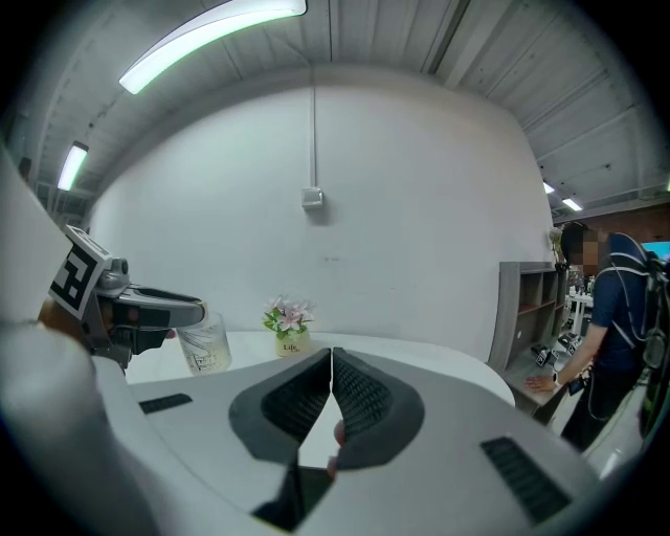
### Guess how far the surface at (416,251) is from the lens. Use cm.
63.1

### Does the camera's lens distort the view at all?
Yes, it's a wide fisheye view that bends straight lines and darkens the corners.

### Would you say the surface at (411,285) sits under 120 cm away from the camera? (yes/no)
Yes.

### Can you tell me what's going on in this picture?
A gripper camera looks across a white table where another gripper is beside a clear cup near a small potted flower arrangement, while a person in a dark blue shirt stands off to the right.

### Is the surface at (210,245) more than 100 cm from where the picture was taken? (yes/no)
No.

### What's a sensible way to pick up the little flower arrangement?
Grip it gently around the pot rather than by the petals, and keep it upright.

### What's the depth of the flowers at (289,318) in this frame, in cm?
41.6

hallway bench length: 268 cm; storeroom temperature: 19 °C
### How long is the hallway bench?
268 cm

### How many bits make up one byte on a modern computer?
Eight bits

